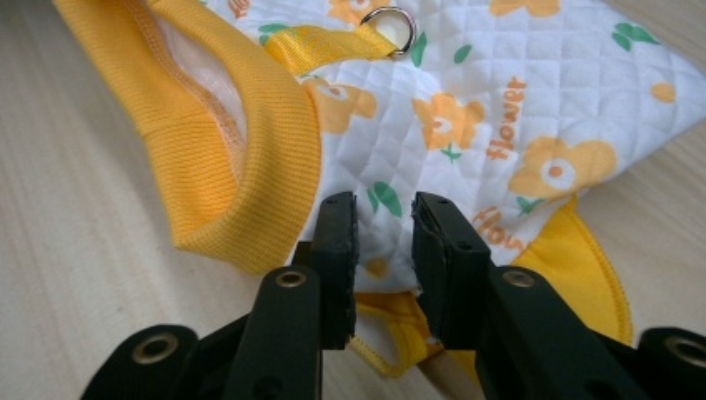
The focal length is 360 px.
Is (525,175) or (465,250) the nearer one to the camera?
(465,250)

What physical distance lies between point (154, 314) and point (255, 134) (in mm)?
72

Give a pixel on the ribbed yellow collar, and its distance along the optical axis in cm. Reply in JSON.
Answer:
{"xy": [250, 142], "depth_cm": 8.8}

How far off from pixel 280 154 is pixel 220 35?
0.039 meters

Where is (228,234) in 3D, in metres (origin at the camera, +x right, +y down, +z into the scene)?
(-0.030, 0.008, 0.089)

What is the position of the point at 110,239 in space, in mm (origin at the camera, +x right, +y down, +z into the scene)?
(-85, 14, 126)

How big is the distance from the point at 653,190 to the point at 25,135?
25.3 centimetres

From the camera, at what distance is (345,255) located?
0.234 ft

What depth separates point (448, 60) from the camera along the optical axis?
0.146 m

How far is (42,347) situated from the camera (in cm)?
11.0

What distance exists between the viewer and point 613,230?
135mm

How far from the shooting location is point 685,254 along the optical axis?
0.132 metres

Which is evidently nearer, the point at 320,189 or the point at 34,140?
the point at 320,189

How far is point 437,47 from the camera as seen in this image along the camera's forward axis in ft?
0.485

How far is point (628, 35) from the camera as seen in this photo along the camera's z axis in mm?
111

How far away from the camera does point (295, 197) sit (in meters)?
0.092

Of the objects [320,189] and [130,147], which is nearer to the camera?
[320,189]

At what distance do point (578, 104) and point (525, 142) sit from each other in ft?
0.070
